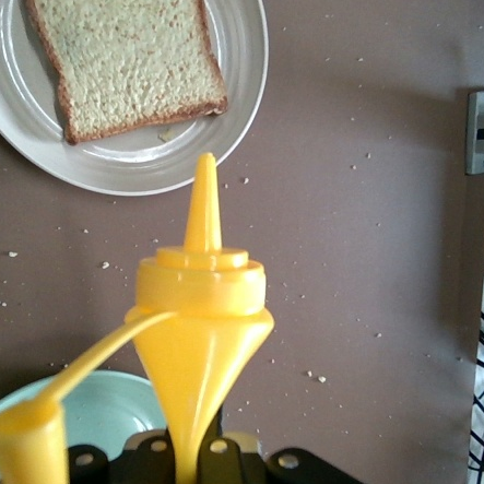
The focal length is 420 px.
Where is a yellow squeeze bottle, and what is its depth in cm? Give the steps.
Pixel: (195, 355)
Edges: (137, 352), (272, 319)
Span in the image = √((272 − 137)² + (352 − 319)²) = 139 px
Real span ≈ 4.0 cm
Depth = focal length × real span ÷ span in the image = 420 × 4.0 ÷ 139 = 12.1 cm
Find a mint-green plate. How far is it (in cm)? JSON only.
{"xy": [111, 406], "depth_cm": 34.4}
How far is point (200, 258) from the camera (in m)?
0.125
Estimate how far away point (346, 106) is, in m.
0.369
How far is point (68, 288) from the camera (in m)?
0.317
